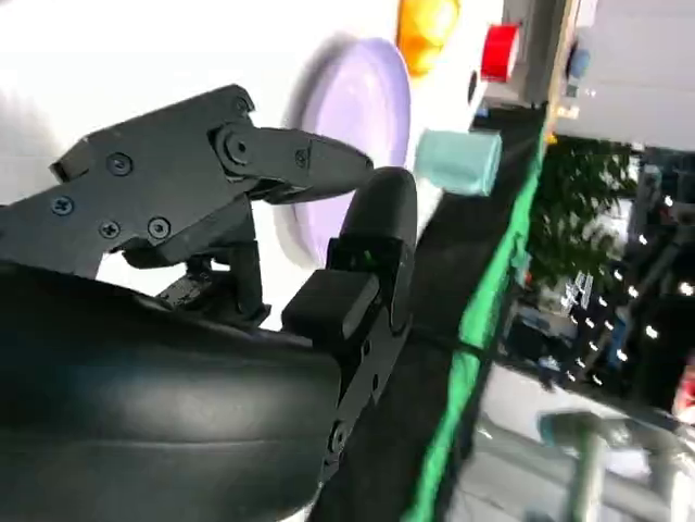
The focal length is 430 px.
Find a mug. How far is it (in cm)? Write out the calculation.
Pixel: (458, 162)
Endpoints: (455, 193), (458, 133)
Size in pixels = sqrt((458 - 455)^2 + (193 - 133)^2) = 60 px
True size: about 7.9 cm
Distance = focal length * true size / size in pixels = 430 * 7.9 / 60 = 56.6 cm
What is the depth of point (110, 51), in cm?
17.1
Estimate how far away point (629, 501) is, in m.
1.392
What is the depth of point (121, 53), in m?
0.176
